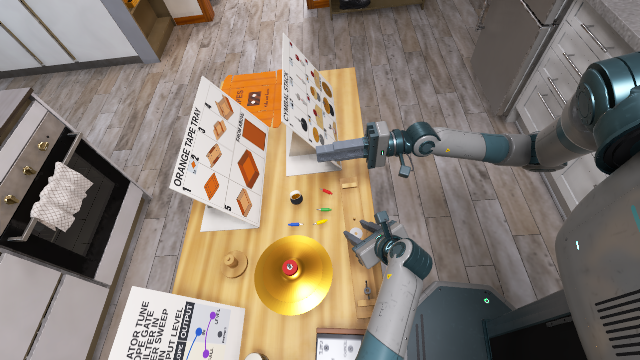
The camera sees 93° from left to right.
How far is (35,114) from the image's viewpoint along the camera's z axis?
1.32m

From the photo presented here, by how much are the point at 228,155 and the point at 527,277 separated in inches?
62.10

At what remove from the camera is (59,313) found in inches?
53.38

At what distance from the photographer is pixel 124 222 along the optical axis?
179.4cm

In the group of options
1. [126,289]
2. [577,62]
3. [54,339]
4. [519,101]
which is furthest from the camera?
[519,101]

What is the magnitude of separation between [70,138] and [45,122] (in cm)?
13.2

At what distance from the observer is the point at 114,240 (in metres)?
1.71

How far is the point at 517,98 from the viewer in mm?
1948

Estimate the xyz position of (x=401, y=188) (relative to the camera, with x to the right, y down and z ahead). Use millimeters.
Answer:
(511, 53, 1902)

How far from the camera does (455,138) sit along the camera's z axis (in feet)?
2.46

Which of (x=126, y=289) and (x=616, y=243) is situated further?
(x=126, y=289)

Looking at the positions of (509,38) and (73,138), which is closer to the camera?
(73,138)

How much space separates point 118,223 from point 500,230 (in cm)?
216.6

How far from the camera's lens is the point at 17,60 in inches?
113.82

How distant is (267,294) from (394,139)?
488mm

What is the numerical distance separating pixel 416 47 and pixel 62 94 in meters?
3.27

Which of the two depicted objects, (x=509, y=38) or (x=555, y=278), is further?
(x=509, y=38)

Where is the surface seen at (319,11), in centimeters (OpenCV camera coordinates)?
(-0.5, -173.6, 312.7)

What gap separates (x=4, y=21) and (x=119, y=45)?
34.38 inches

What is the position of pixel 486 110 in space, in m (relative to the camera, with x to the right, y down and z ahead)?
(1.191, -0.497, 2.169)

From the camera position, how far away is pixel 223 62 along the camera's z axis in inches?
111.36

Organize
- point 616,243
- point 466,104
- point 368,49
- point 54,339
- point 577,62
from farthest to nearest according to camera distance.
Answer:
point 368,49 > point 466,104 > point 577,62 > point 54,339 > point 616,243

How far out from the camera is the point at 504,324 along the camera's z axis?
105.9 centimetres
